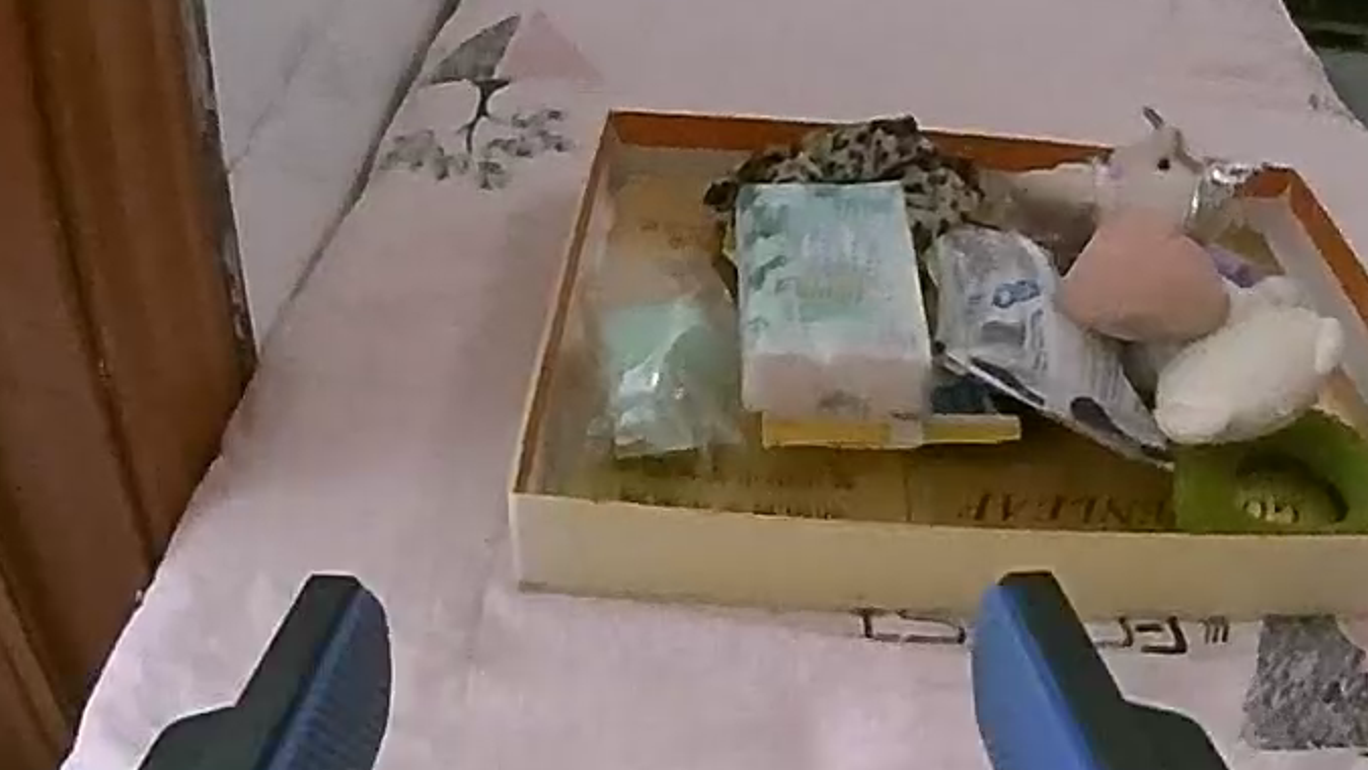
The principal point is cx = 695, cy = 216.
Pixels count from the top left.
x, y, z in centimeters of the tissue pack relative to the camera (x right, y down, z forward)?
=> 4.0, 0.5, 35.5
